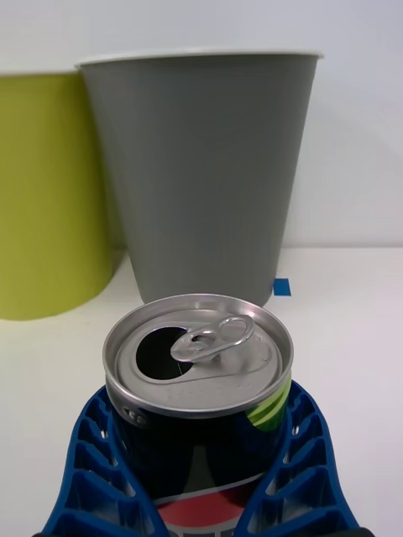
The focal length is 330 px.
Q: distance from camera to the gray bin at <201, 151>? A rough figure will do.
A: 23cm.
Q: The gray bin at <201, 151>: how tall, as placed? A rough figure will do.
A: 22cm.
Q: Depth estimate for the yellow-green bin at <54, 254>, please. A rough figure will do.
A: 33cm.
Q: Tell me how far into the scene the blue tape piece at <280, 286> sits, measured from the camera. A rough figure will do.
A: 39cm.
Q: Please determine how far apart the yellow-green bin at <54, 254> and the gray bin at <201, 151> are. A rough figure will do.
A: 19cm.
